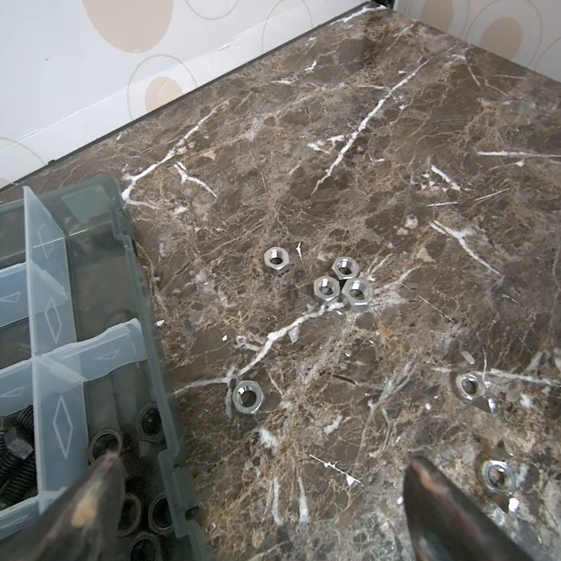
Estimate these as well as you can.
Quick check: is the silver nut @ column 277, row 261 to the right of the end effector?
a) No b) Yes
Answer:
b) Yes
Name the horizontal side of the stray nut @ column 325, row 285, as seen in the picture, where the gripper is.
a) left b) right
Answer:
a) left
